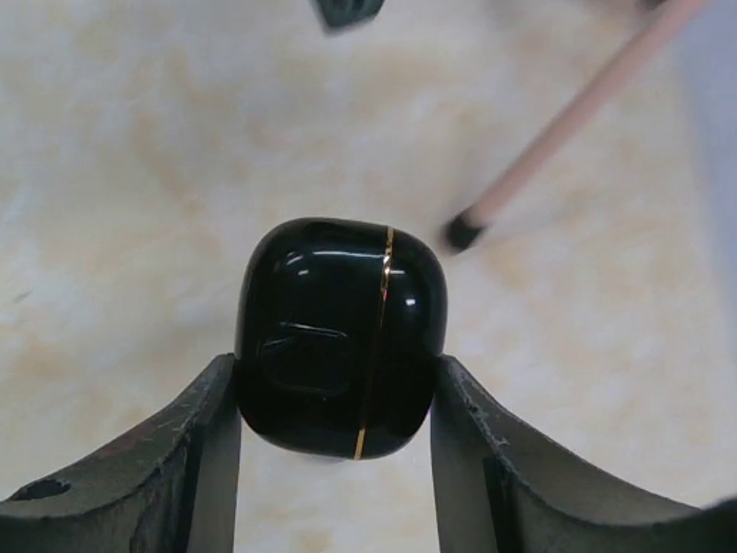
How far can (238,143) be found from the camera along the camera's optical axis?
31.7 centimetres

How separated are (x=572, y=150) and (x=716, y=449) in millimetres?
281

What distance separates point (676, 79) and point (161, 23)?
434 millimetres

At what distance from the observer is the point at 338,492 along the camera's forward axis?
12.83 inches

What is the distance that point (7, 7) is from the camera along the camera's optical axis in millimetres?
267

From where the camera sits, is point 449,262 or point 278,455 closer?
point 278,455

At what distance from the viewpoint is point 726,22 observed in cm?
49.9

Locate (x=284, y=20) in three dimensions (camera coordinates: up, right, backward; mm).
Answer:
(140, -46, -338)

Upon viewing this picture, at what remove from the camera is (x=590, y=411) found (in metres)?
0.43

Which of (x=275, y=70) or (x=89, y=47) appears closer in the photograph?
(x=89, y=47)

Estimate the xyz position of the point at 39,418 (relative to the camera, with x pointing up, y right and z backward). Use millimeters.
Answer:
(-60, -140, -257)

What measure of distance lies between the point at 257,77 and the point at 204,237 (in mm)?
92

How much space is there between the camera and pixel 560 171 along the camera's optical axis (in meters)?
0.44

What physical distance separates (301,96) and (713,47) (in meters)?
0.37

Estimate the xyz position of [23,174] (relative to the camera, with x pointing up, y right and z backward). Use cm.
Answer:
(4.4, -14.9, -26.3)

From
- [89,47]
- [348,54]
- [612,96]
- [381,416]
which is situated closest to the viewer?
[381,416]

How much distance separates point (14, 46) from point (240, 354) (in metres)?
0.22

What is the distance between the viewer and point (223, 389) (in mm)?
118

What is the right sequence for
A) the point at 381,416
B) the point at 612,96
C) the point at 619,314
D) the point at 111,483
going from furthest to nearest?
1. the point at 619,314
2. the point at 612,96
3. the point at 381,416
4. the point at 111,483

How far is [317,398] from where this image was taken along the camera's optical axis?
124 millimetres

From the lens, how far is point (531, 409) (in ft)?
1.33

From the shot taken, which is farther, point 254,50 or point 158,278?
point 254,50

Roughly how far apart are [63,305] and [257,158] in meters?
0.12
